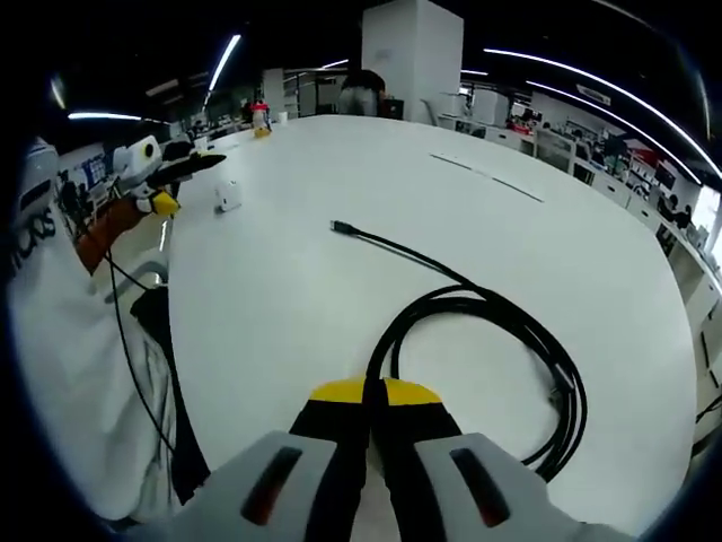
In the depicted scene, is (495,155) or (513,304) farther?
(495,155)

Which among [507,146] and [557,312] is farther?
[507,146]

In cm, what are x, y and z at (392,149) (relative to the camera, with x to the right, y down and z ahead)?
(4.8, -33.2, 56.6)

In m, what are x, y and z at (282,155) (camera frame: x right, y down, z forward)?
(-0.248, -0.328, 0.556)

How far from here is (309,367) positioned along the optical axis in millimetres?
142

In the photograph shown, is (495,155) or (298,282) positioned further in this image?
(495,155)

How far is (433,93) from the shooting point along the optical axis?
8.341ft

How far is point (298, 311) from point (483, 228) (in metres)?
0.23

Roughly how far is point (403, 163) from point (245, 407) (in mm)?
497

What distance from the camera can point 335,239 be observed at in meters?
0.25

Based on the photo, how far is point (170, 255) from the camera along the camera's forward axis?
229mm

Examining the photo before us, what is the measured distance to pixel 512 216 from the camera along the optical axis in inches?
12.13

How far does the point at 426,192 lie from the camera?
0.35 meters

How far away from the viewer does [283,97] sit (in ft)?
16.15

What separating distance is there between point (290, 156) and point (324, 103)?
6071 mm

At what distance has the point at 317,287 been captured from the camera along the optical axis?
7.70 inches

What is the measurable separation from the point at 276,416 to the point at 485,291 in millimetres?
179
